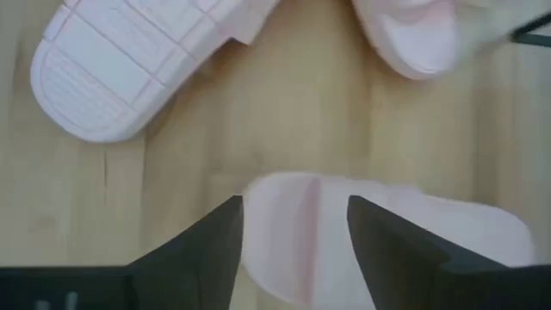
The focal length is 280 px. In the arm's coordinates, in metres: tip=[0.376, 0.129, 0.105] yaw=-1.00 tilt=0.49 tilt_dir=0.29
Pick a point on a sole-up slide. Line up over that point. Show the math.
Sole-up slide: at (123, 47)
Where the gripper would land: (265, 197)
Gap right in the image ≈ -0.094 m
Gap up in the image ≈ 0.092 m
Image right, in the arm's axes = (cos(yaw), sin(yaw)) = (cos(-1.00), sin(-1.00)) = (0.540, -0.841)
Image up, in the arm's axes = (-sin(yaw), cos(yaw)) = (0.841, 0.540)
Move = gap right · image right + gap up · image up = -0.094 · (0.540, -0.841) + 0.092 · (0.841, 0.540) = (0.027, 0.129) m
Target = tip + move = (0.376, 0.129) + (0.027, 0.129) = (0.403, 0.258) m
Length of the move = √(0.027² + 0.129²) = 0.132 m
Lined up to begin with (within 0.02 m)? 0.132 ≥ 0.02, so no
